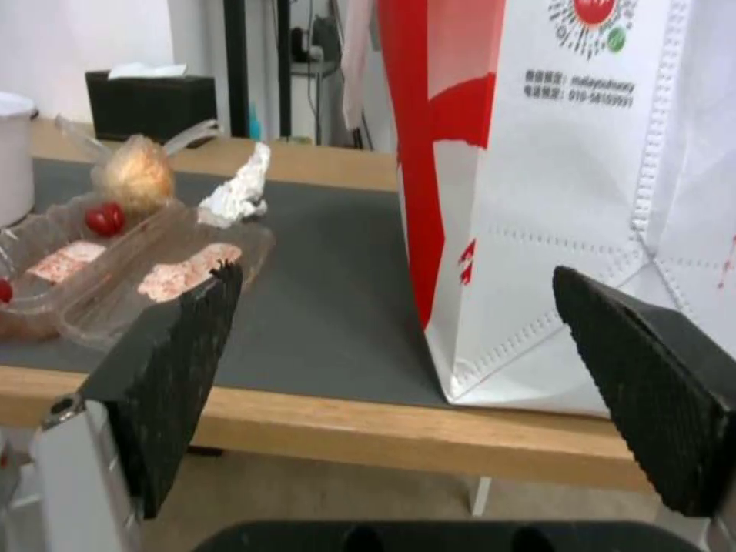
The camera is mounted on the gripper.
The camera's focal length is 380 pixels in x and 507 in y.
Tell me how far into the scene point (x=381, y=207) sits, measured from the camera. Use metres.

0.575 m.

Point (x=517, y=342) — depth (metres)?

0.244 m.

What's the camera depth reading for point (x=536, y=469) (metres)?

0.246 m.

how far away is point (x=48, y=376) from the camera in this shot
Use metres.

0.265 m.

